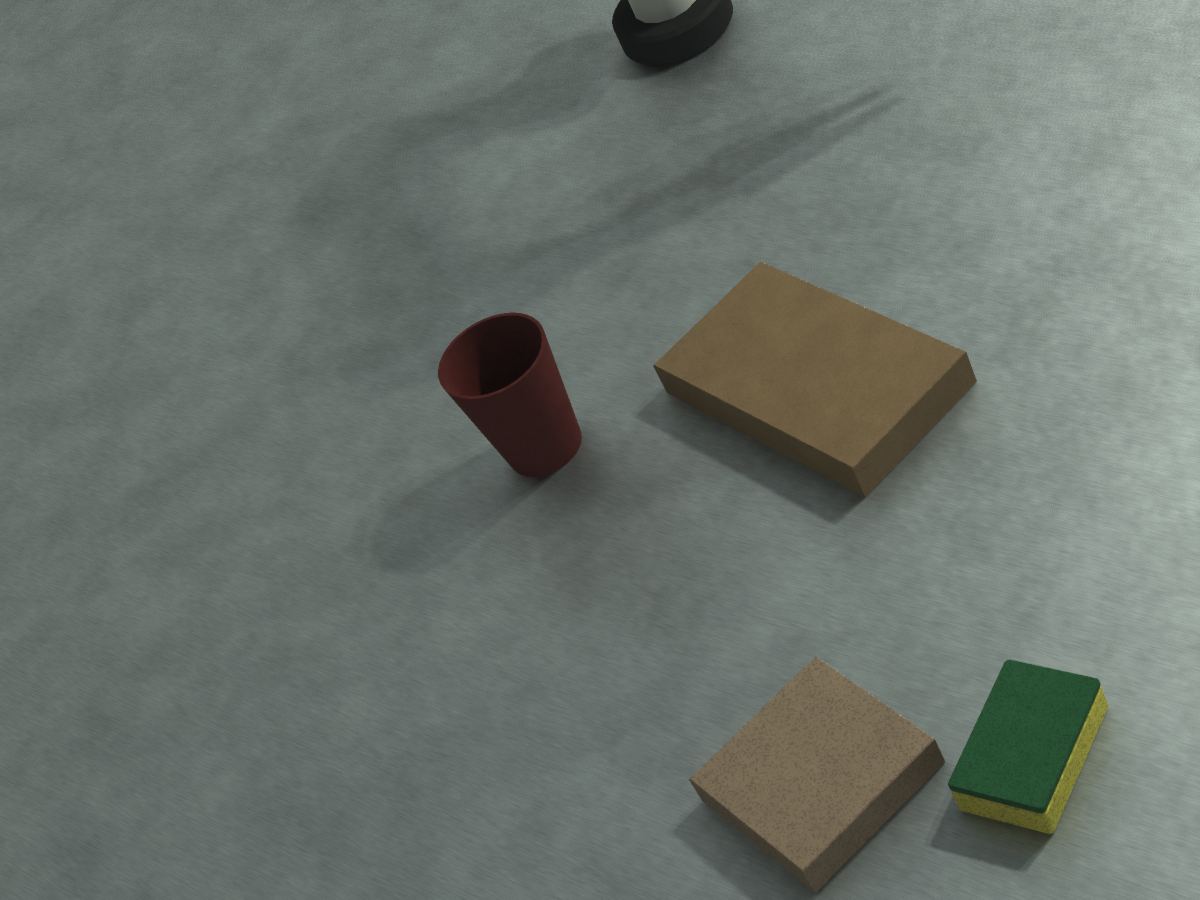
As far as I can tell, the cup at (520, 409) is 1.63 metres from the camera.
The sponge at (1028, 745) has a depth from the camera of 1.33 metres.
In camera coordinates, pixel (1015, 788) has a depth of 1.31 metres.
A string stretched from the box at (817, 772) to the cup at (520, 409) would measure 0.41 metres.
